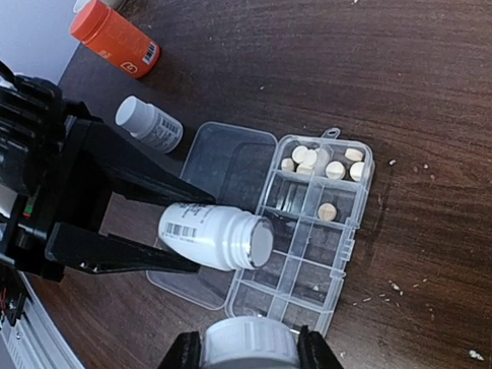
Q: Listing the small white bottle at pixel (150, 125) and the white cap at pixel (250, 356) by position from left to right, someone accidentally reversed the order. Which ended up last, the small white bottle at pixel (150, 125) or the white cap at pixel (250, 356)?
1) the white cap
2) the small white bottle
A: 2
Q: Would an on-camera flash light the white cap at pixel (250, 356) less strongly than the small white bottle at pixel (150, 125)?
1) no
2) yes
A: 1
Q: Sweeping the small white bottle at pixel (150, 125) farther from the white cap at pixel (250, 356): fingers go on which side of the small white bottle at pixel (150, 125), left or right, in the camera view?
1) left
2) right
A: 2
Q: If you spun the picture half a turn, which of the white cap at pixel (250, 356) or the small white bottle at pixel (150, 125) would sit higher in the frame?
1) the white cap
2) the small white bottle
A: 1
